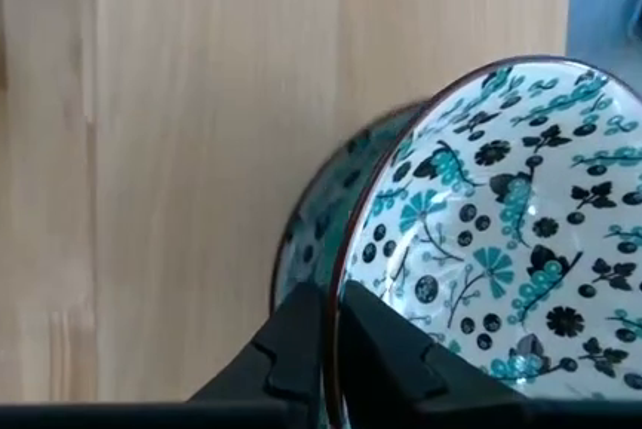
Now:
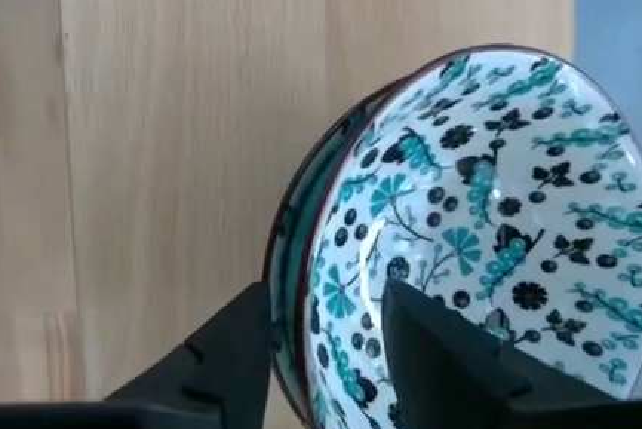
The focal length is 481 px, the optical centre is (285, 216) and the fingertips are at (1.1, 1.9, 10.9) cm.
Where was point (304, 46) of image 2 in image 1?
[315, 60]
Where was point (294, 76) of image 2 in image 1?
[304, 89]
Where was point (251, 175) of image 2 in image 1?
[260, 187]
